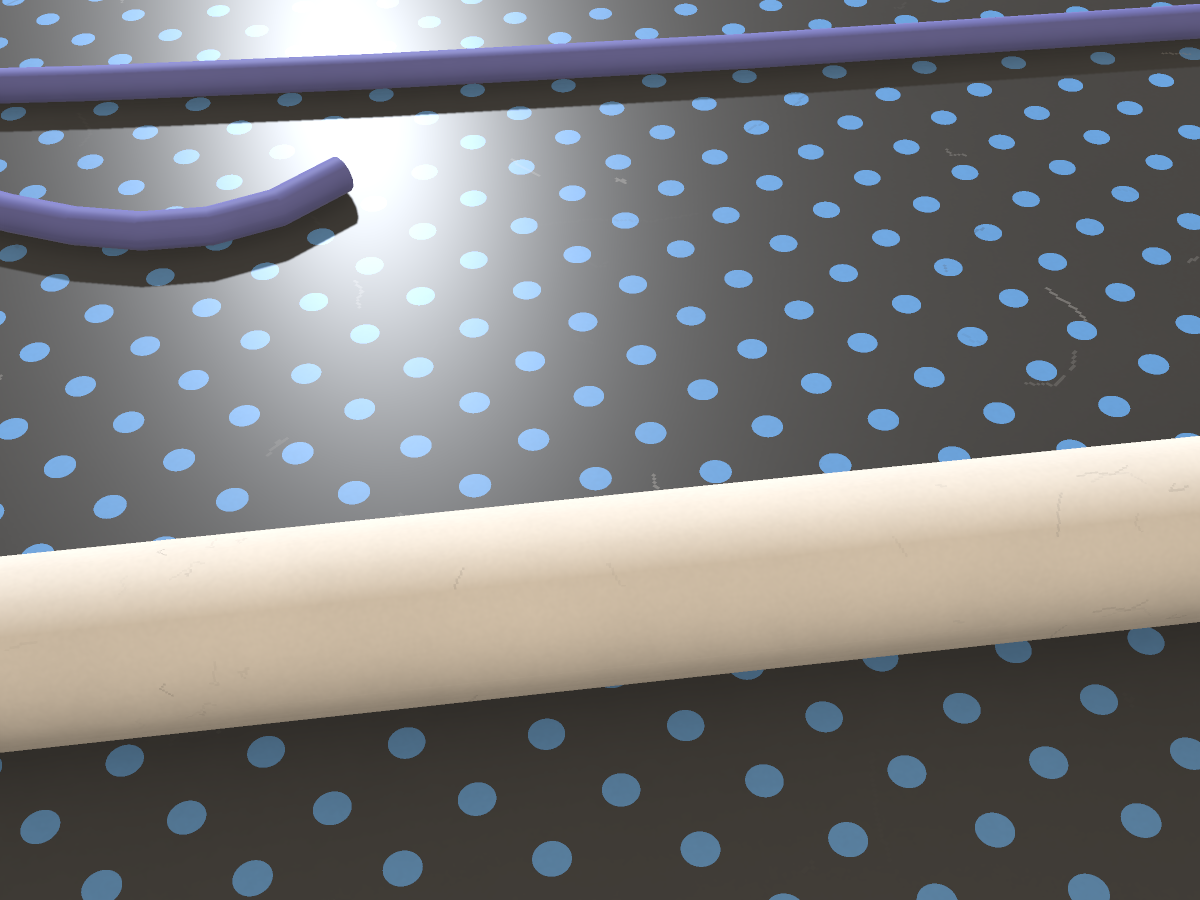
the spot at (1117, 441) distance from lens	9.4 inches
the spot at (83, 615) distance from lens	7.4 inches
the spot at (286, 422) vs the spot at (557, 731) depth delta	1.7 inches
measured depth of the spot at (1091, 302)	10.4 inches
